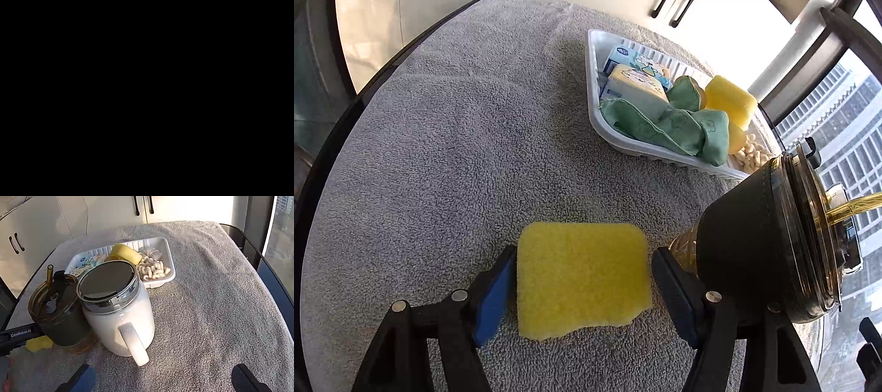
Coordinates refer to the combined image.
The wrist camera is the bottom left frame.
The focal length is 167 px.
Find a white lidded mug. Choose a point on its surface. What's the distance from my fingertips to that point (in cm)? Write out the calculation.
Where the fingertips would meet: pixel (163, 363), depth ≈ 12.9 cm
White lidded mug: pixel (119, 311), depth ≈ 17.3 cm
Ahead = object depth − fingertip depth = 17.3 − 12.9 = 4.4 cm
Right of the fingertips ≈ -4.7 cm
Down from the fingertips ≈ -4.3 cm
Distance = √(ahead² + right² + down²) = √(4.4² + (-4.7)² + (-4.3)²) = 7.7 cm
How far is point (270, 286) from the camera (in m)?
0.317
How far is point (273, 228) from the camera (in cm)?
54.2
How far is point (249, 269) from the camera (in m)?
0.346
